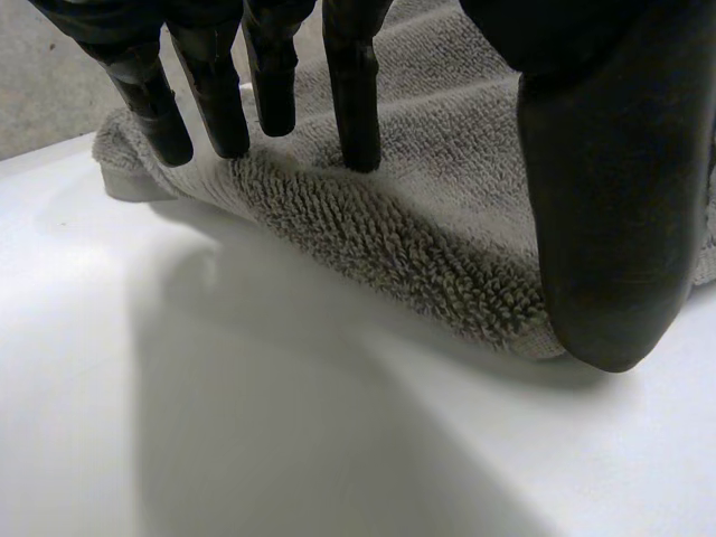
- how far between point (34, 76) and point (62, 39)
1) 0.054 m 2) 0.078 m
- 1
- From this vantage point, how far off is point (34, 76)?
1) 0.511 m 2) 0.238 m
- 1
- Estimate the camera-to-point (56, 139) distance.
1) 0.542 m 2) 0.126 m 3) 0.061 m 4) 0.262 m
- 1
